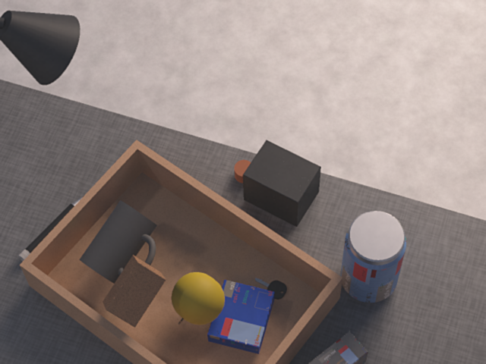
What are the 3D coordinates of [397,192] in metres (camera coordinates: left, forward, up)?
(-0.344, 2.518, -0.024)

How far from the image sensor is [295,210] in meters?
1.677

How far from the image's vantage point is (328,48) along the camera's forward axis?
2.711m

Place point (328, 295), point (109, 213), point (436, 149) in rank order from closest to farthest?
1. point (328, 295)
2. point (109, 213)
3. point (436, 149)

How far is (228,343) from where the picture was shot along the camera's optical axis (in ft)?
5.307

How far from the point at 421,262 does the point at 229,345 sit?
314mm

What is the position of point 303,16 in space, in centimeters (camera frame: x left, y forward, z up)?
(-14.7, 275.8, 40.4)

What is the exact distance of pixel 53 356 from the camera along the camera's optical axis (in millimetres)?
1628

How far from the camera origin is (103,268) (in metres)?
1.611

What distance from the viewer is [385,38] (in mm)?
2721

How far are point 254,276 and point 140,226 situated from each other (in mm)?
190

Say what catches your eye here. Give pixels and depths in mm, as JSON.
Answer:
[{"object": "key", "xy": [275, 287], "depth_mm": 1667}]

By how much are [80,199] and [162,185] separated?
0.478 ft

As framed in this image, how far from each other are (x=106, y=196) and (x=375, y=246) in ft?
1.394

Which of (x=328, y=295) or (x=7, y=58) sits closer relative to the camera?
(x=328, y=295)

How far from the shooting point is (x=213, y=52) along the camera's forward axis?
2711 mm

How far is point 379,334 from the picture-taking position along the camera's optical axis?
1.635m

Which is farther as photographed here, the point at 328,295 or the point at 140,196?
the point at 140,196
